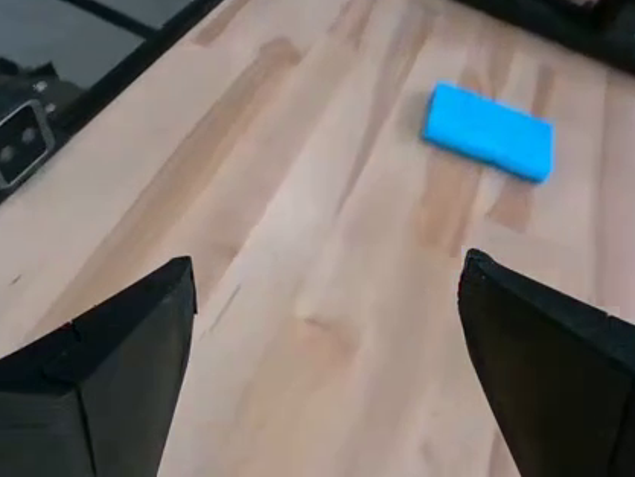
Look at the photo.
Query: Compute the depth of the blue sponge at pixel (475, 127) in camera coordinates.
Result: around 39.9 cm
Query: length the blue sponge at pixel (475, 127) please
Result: around 10.3 cm
